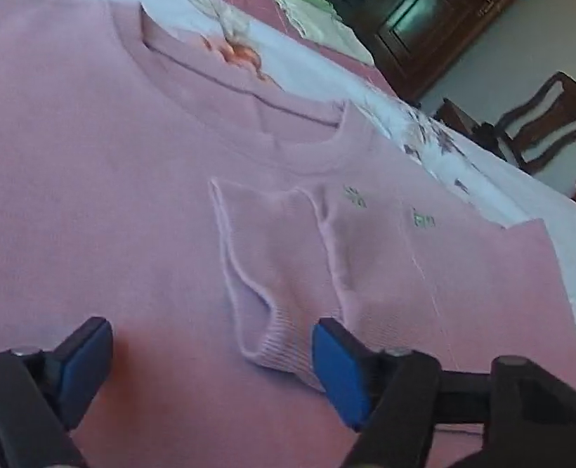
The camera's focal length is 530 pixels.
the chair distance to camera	235.0 centimetres
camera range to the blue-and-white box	not found
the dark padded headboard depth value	not in this picture
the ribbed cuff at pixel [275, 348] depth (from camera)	18.8 centimetres
